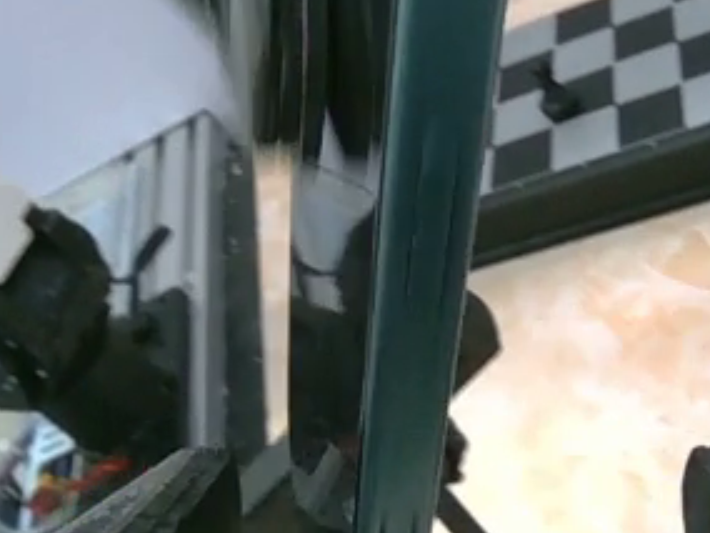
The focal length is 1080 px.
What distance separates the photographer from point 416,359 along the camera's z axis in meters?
0.10

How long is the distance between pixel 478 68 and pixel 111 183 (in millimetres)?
829

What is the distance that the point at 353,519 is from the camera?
108 millimetres

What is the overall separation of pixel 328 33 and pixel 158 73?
31.36 inches

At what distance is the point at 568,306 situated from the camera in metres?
0.54

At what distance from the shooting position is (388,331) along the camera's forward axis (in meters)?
0.09

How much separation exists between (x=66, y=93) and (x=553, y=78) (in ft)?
1.39

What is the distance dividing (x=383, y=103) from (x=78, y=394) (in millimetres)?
550

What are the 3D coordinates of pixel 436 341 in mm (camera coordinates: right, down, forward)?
(7, 7, 94)

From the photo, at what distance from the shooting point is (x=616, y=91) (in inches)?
22.28

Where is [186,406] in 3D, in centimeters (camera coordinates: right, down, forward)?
(-9.6, 8.2, 64.5)

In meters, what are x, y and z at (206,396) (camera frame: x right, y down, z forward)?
(-0.085, 0.077, 0.647)

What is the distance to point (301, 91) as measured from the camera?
3.86 inches

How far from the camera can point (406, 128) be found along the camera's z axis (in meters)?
0.08

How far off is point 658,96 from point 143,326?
35.0 centimetres

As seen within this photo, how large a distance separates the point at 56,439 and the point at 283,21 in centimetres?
62.9

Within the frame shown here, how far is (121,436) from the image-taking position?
62.6cm

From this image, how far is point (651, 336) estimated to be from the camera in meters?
0.49
